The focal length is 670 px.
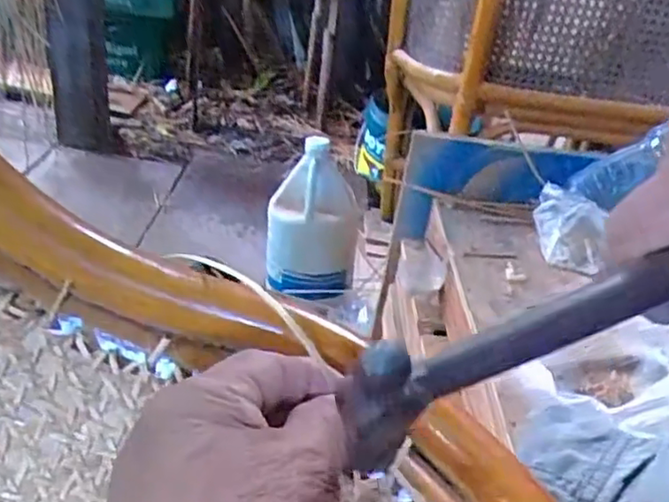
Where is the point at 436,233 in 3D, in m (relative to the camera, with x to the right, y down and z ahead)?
(0.134, -0.023, 0.878)

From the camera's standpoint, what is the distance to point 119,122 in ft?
6.264

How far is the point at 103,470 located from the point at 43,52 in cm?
151.5

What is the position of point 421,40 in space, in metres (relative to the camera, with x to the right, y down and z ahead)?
(0.199, -0.482, 1.525)

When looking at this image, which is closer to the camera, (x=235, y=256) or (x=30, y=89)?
(x=235, y=256)

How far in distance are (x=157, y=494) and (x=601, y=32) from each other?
3.294 ft

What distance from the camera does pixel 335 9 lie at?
8.044 ft

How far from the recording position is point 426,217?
0.937 m

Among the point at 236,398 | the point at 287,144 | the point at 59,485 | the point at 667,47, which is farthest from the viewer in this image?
the point at 287,144

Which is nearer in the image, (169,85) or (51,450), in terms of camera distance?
(51,450)

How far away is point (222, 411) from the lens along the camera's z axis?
0.639 ft

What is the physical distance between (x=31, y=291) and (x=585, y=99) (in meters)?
0.949

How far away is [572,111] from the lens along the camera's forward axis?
102.5 centimetres

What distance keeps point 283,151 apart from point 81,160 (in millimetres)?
792

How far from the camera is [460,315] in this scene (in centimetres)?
70.8

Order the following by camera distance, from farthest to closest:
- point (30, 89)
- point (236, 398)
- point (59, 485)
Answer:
point (30, 89), point (59, 485), point (236, 398)

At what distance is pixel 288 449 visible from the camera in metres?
0.194

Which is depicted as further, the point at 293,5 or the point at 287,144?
the point at 293,5

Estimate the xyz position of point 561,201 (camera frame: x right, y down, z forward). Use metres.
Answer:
(0.280, -0.061, 0.824)

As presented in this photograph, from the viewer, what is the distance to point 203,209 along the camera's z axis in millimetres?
1451

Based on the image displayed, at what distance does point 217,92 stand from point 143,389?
97.15 inches

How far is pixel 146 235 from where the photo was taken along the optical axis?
1.351 m

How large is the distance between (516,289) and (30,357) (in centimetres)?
55.7
